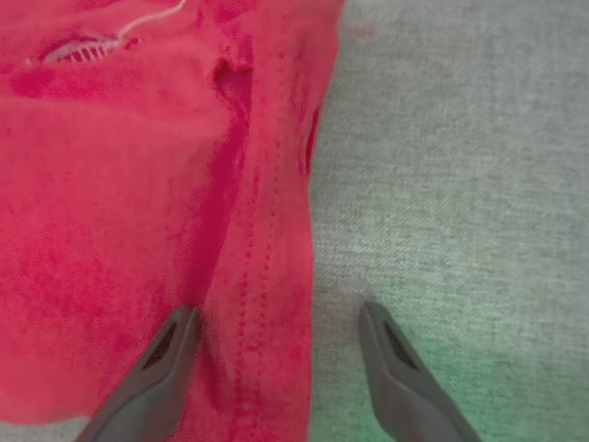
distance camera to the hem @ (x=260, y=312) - 9.4 cm.
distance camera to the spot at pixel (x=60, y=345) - 9.7 cm.
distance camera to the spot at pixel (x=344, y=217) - 10.5 cm.
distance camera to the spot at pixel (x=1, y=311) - 9.9 cm.
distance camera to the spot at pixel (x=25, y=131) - 10.5 cm.
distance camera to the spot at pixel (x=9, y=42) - 11.0 cm.
